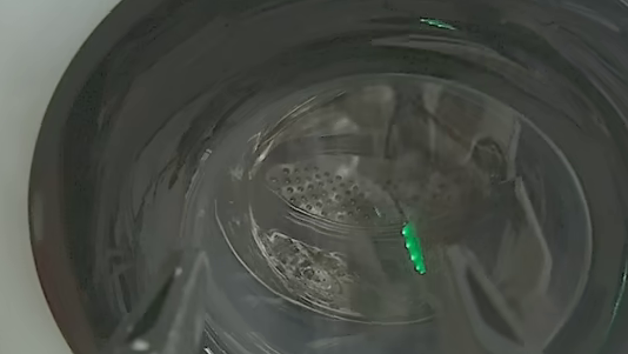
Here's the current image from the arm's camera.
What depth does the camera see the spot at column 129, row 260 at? 44.3 cm or so.
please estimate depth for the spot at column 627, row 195 Roughly 37.3 cm from the viewpoint.
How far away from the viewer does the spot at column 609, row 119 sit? It's 35.2 cm away.
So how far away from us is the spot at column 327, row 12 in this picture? Somewhere near 34.3 cm.
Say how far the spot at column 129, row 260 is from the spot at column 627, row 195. Around 35.7 cm.
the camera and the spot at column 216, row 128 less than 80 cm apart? Yes.
